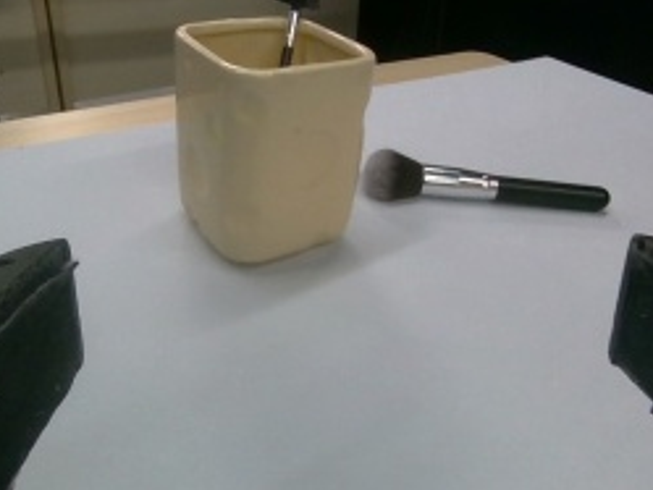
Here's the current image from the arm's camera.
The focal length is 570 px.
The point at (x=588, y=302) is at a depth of 12.3 in.
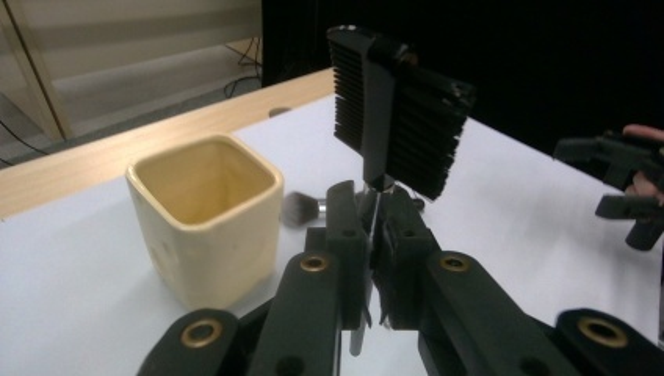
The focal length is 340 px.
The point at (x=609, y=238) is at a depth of 16.7 in.
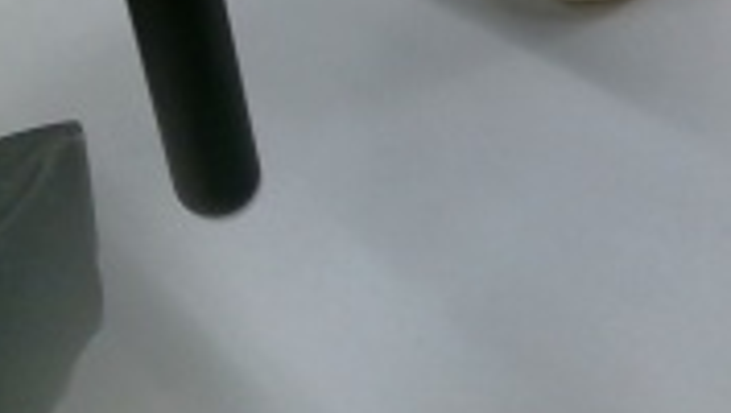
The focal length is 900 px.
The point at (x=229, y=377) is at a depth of 8.8 in.
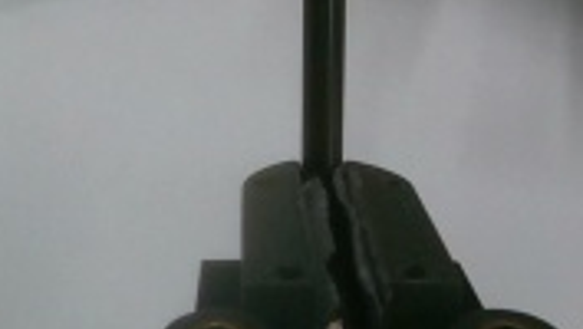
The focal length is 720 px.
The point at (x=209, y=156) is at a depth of 9.9 in.
